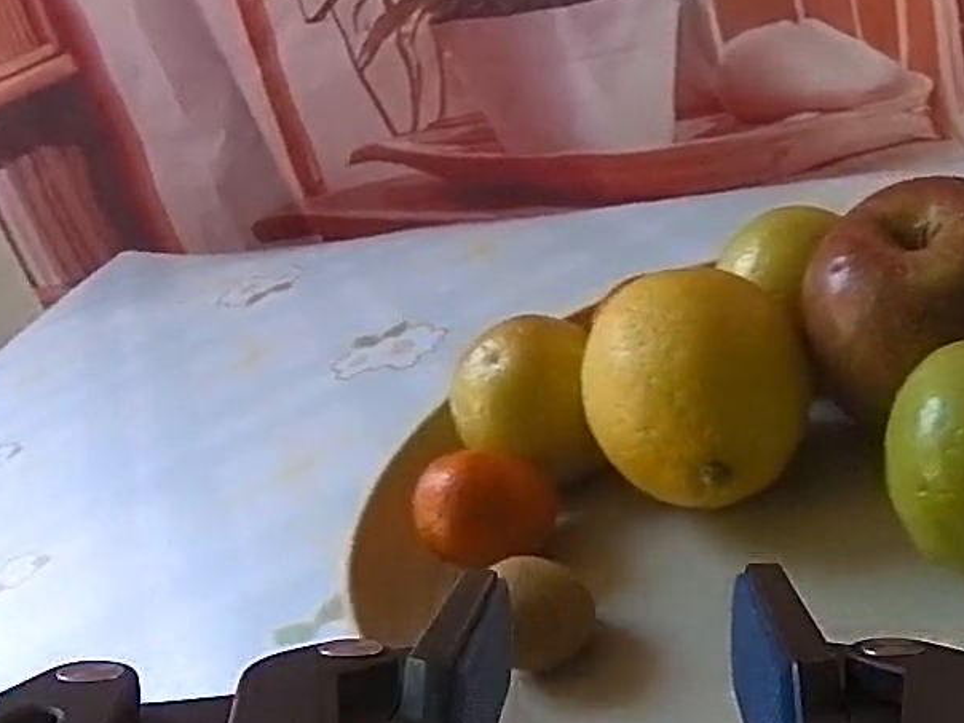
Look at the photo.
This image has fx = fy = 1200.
(1) Is the large lemon at pixel (693, 369) more than 7 cm wide from edge to edge?
Solution: nope
(2) If the robot picked up the yellow lemon at pixel (516, 383), which horizontal direction would it need to carry it to reach the large lemon at pixel (693, 369)?
Solution: right
(3) The red apple at pixel (932, 260) is the destination. Which way should the large lemon at pixel (693, 369) be pushed: left or right?
Solution: right
(4) Tell me the move, in the camera's own directions (left/right, up/down, forward/back), that brings the orange at pixel (481, 506) to where the red apple at pixel (932, 260) is. Use cm. Round it.
Solution: right: 10; up: 6; back: 2
(5) In the image, to move the yellow lemon at pixel (516, 383) to the orange at pixel (481, 506), is the direction down or up?
Solution: down
(6) To get to the red apple at pixel (932, 260), what vertical direction in the photo does the large lemon at pixel (693, 369) need to move in?
Solution: up
